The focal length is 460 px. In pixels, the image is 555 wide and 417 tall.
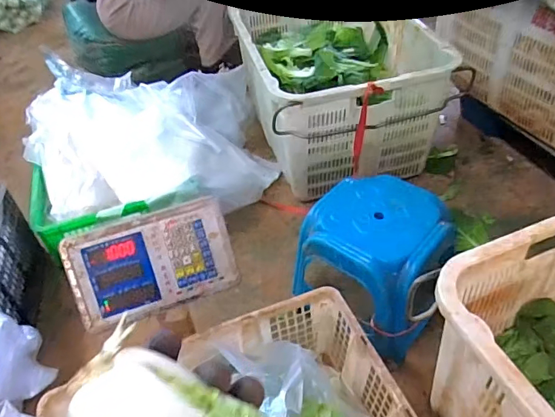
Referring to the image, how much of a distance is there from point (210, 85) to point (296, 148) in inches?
14.27

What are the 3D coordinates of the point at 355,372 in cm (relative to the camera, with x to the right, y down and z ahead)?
(12.1, 25.5, 71.2)

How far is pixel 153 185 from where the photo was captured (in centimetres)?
120.6

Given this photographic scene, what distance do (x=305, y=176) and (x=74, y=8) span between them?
3.526 feet

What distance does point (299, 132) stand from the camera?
1.08 metres

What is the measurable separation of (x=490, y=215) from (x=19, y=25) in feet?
7.81

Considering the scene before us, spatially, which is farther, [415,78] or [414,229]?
[415,78]

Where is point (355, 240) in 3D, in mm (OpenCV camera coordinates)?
(146, 59, 849)

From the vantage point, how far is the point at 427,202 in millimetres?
895

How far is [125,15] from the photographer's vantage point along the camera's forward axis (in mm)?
1514

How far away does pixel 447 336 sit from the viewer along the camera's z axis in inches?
26.57

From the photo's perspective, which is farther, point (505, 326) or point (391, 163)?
point (391, 163)

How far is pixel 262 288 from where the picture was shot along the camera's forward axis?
107.5 centimetres

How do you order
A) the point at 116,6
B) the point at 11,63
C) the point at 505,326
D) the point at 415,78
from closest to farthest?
the point at 505,326, the point at 415,78, the point at 116,6, the point at 11,63

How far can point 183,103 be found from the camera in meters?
1.27

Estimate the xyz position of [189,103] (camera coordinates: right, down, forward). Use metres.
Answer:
(-0.244, -0.291, 1.276)

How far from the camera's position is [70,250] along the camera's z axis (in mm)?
662

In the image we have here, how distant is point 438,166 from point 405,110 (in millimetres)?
305

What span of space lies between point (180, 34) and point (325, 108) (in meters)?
0.78

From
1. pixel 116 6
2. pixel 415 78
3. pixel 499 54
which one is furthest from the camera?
pixel 116 6

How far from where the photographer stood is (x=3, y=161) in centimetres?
149.3

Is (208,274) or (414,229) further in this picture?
(414,229)

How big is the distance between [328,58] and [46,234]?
828 mm
